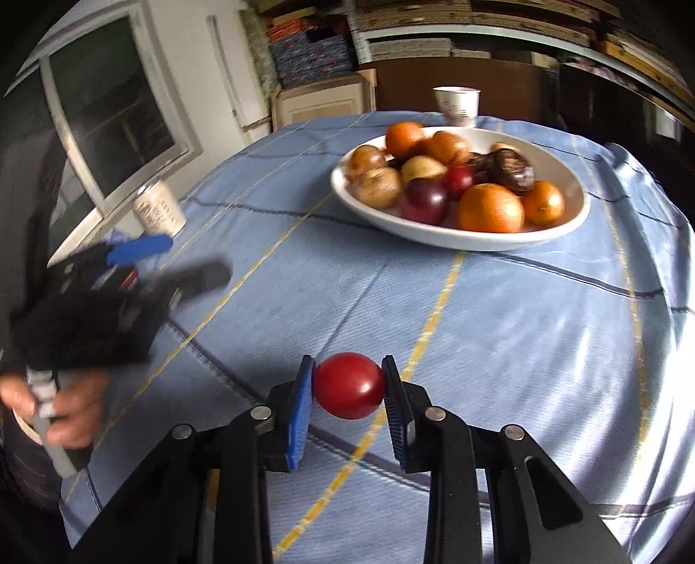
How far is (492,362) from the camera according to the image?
13.3 centimetres

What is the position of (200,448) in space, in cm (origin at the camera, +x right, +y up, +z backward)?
(-4.6, -4.7, -6.3)

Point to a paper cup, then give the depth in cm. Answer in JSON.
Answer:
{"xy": [456, 106], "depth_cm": 32.3}

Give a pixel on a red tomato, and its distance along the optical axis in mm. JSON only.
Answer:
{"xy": [347, 385], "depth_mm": 105}

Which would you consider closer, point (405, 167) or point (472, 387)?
point (472, 387)

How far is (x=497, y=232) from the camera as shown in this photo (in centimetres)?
15.2

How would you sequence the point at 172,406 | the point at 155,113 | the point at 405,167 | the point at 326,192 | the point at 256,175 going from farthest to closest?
the point at 155,113
the point at 256,175
the point at 326,192
the point at 405,167
the point at 172,406

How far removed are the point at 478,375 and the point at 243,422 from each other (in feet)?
0.390

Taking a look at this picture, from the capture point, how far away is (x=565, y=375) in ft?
0.370

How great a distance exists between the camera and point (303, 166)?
0.371 metres

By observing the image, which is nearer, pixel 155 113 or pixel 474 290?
pixel 474 290

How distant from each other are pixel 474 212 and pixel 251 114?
5.359ft

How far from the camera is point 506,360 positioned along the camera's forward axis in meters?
0.131

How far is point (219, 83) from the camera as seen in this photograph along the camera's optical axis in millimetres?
984

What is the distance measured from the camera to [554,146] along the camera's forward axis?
1.008 ft

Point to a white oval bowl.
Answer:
(573, 212)

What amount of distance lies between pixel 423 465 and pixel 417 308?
0.111 meters

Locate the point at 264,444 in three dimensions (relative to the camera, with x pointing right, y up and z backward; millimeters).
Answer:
(-26, -45, -69)

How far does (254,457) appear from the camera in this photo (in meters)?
0.060

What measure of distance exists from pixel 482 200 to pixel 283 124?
5.174 feet
